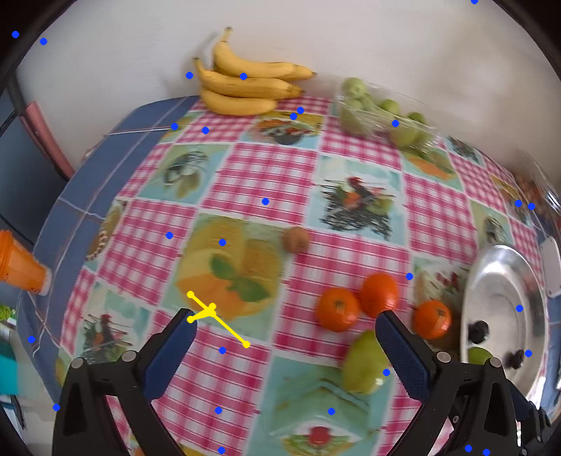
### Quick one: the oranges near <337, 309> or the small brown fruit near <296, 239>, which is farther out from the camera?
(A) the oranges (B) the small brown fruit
(B) the small brown fruit

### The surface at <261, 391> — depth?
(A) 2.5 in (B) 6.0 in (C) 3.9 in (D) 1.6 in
(B) 6.0 in

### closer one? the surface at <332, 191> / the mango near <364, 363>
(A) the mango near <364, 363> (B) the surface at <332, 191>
(A) the mango near <364, 363>

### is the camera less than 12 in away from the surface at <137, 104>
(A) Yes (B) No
(B) No

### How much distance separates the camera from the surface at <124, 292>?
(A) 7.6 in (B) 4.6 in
(A) 7.6 in

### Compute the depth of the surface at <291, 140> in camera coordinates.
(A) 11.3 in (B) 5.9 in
(A) 11.3 in

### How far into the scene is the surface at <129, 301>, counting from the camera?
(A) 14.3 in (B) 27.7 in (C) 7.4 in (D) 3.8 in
(C) 7.4 in

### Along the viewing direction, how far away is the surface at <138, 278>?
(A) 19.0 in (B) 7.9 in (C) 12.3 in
(B) 7.9 in

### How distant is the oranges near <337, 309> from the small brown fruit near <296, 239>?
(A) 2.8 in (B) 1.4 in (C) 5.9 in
(A) 2.8 in

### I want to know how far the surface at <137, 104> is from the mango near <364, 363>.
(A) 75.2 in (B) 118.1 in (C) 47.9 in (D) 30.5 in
(D) 30.5 in

